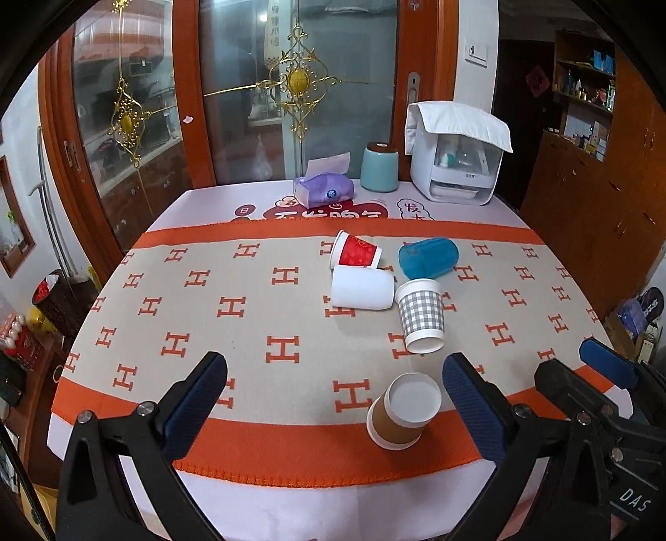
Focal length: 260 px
Would the red cup located at (350, 250) need a longer hook than the teal canister to pull it in to the camera? Format: JSON Answer: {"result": "no"}
To get the brown paper cup located at (398, 415) sharp after focusing on the white cup located at (361, 288), would the focus have to move closer in? Format: JSON Answer: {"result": "yes"}
